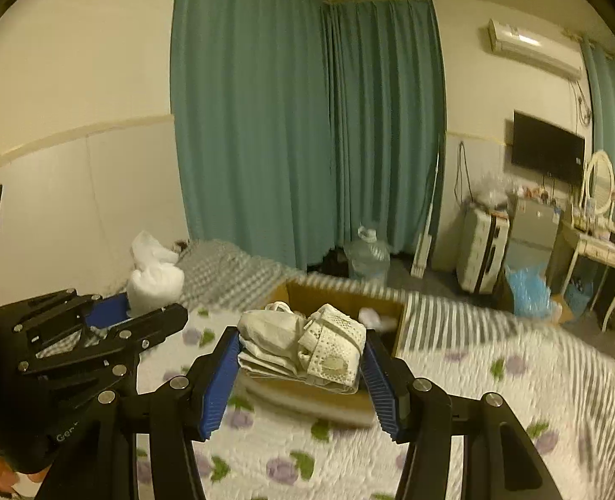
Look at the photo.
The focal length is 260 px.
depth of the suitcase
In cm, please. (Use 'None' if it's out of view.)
Approximately 146.5 cm
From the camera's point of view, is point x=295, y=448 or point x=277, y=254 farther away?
Point x=277, y=254
